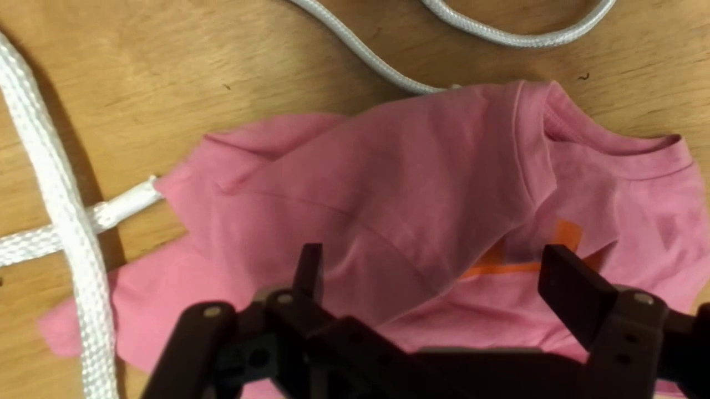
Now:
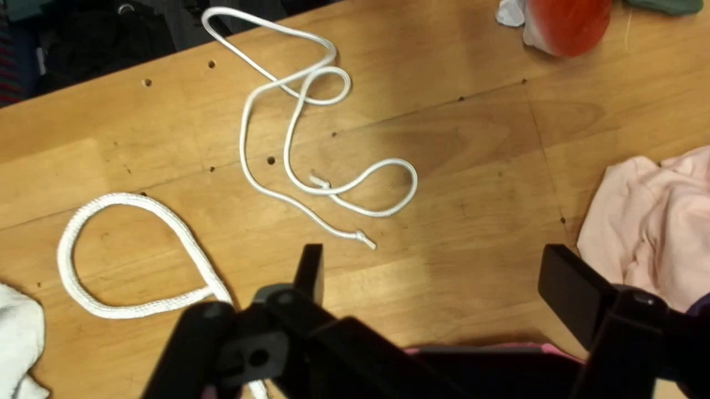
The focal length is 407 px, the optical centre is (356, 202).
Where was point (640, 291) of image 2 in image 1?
on the gripper
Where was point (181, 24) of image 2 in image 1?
out of view
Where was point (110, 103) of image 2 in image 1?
out of view
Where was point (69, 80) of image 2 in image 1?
out of view
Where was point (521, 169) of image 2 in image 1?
out of view
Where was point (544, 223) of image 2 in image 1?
out of view
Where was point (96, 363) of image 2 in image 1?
out of view
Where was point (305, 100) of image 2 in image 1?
out of view
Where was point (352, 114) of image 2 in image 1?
out of view
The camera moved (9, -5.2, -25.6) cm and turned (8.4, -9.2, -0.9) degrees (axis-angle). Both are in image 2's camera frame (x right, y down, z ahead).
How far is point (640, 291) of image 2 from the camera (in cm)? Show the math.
Match in image 1: it moves with the camera, so can't triangulate
Depth by eye ≈ 11.8 cm
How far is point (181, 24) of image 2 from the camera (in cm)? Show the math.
Match in image 1: out of view, so can't triangulate
Depth by eye ≈ 151.4 cm
